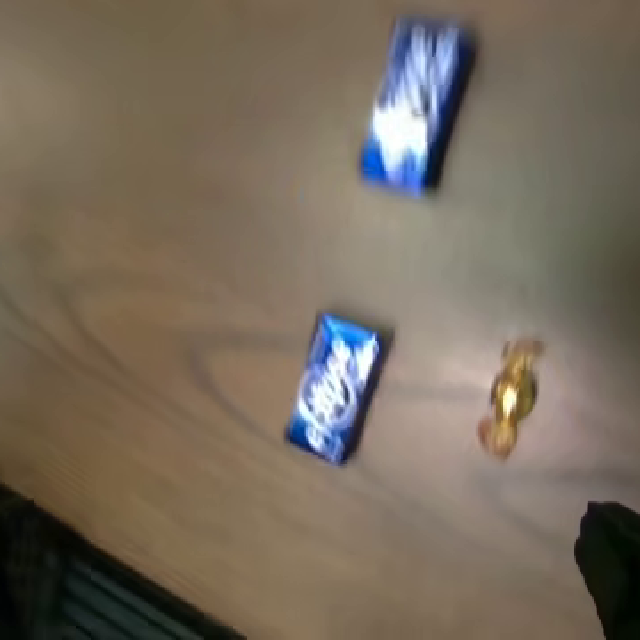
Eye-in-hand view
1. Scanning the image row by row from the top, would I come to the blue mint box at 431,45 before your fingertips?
yes
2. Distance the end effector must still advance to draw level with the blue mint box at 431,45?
22.3 cm
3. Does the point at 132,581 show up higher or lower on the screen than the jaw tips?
lower
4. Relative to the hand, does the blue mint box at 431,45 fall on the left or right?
right
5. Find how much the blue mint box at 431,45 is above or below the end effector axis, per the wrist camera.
up 6.1 cm
